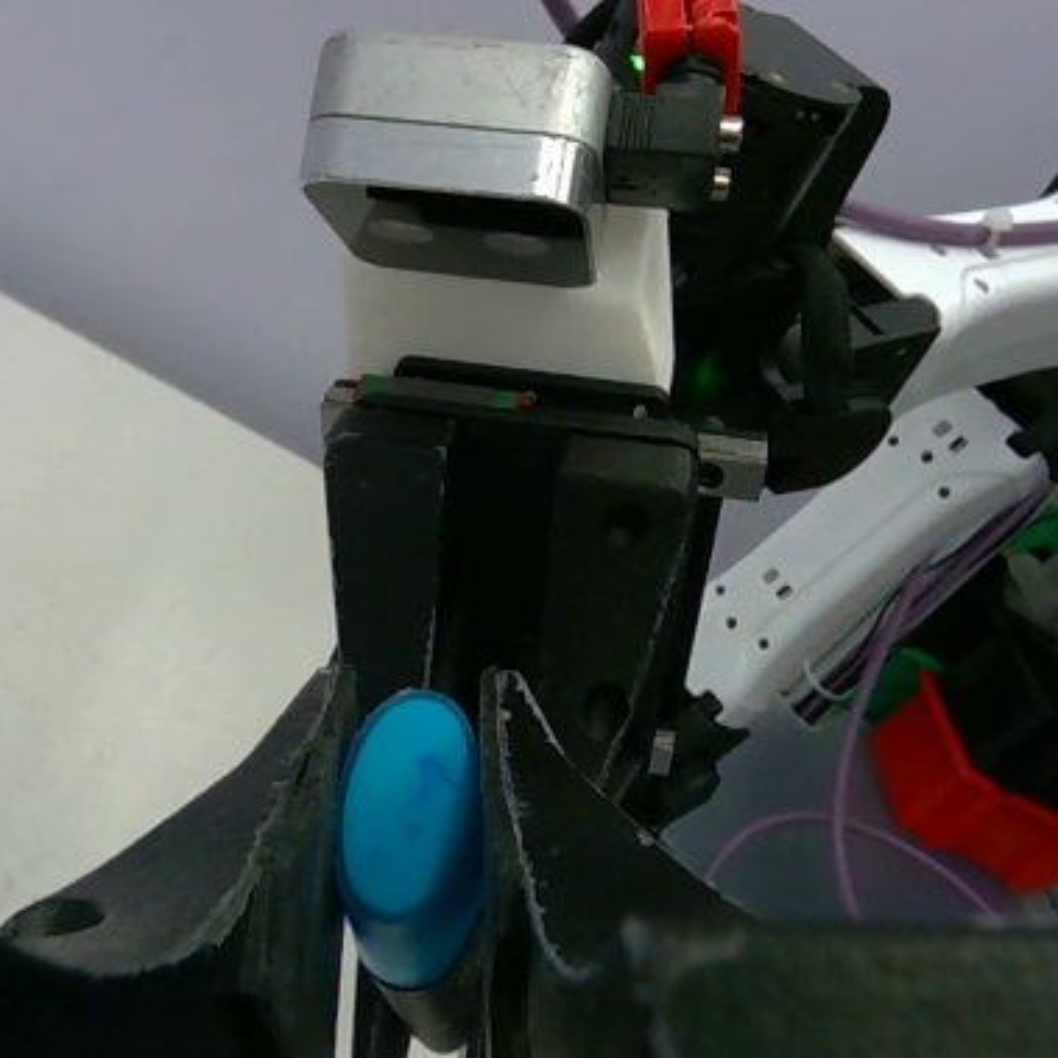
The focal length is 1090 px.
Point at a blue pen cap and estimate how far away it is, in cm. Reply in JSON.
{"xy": [411, 810], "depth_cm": 11.5}
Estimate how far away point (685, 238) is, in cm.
23.8
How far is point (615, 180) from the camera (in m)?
0.161
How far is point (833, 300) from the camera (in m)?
0.281
